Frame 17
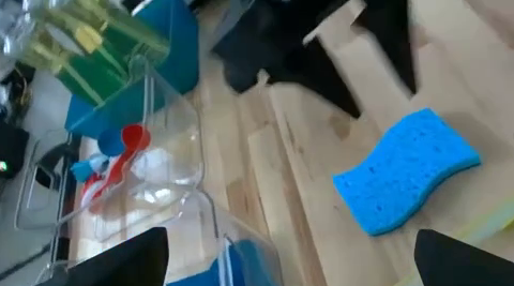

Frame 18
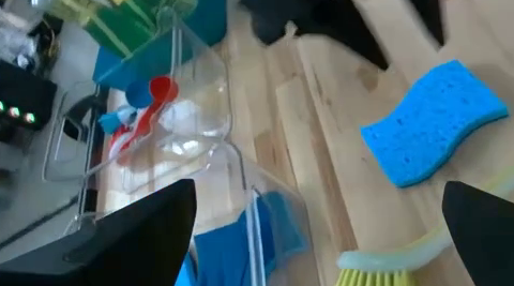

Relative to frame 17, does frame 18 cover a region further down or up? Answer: down
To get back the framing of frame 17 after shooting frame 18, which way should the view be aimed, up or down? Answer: up
